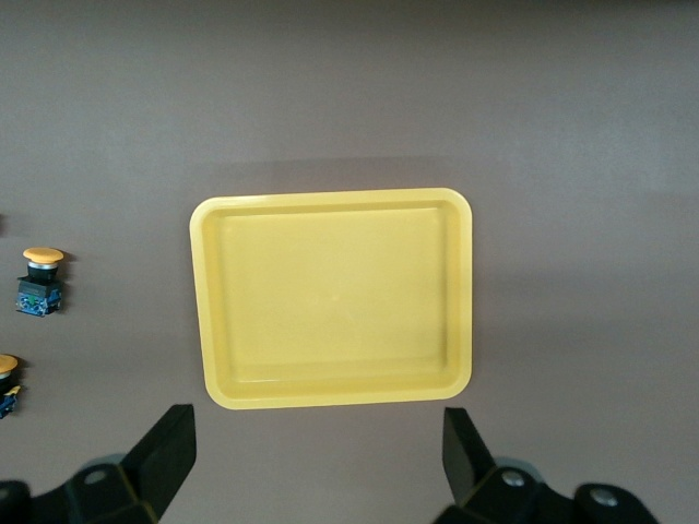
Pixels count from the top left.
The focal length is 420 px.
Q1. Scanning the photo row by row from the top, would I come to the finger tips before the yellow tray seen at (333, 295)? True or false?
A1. False.

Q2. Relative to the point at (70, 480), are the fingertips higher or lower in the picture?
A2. Higher.

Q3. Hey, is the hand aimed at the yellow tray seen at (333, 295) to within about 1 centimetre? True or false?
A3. False.

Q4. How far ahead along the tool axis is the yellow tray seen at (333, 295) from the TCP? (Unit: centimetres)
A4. About 37.4 centimetres.

